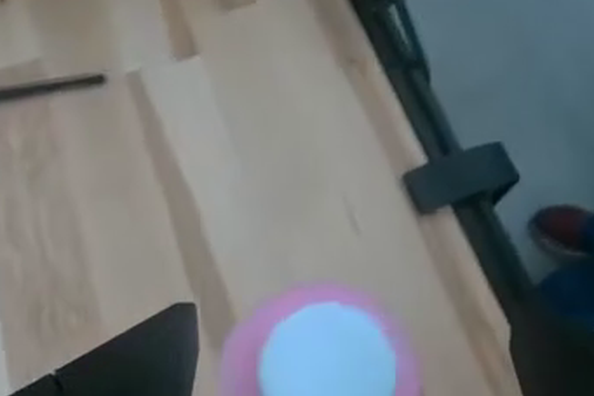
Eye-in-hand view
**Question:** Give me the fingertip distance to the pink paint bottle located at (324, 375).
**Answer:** ~13 mm

